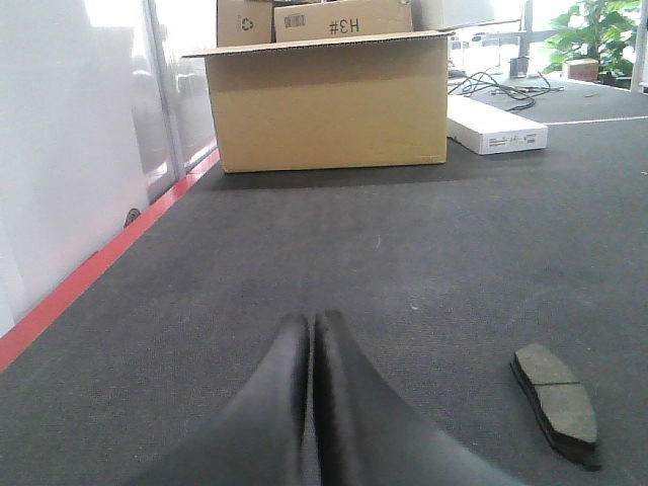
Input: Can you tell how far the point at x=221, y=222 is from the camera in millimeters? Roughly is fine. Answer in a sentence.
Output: I'd estimate 770 mm.
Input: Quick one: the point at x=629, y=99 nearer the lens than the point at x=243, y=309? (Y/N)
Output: N.
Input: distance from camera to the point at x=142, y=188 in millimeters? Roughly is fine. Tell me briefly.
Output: Roughly 912 mm from the viewpoint.
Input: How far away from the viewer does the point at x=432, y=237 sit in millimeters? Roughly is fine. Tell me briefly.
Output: Somewhere near 644 mm.
